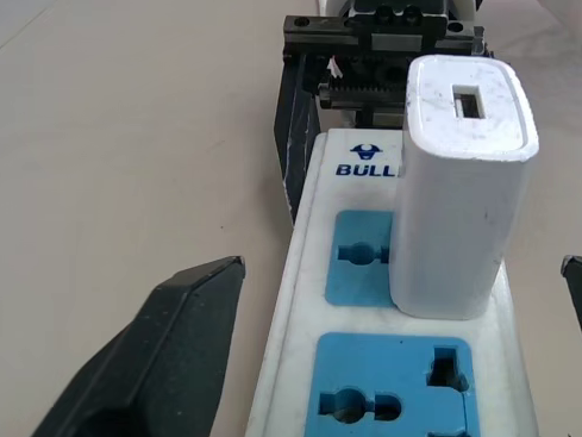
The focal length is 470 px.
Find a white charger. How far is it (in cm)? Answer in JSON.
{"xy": [460, 189], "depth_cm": 8.5}
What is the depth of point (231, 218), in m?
0.191
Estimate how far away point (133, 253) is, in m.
0.181
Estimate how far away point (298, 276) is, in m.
0.122
